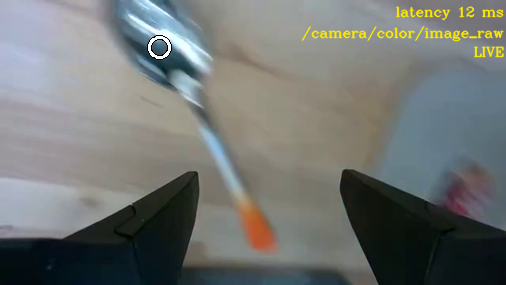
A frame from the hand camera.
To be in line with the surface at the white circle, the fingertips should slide 5.3 centimetres to the left.
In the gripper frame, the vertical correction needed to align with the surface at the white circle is 5.5 centimetres up.
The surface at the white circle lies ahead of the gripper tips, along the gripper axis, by 3.0 centimetres.
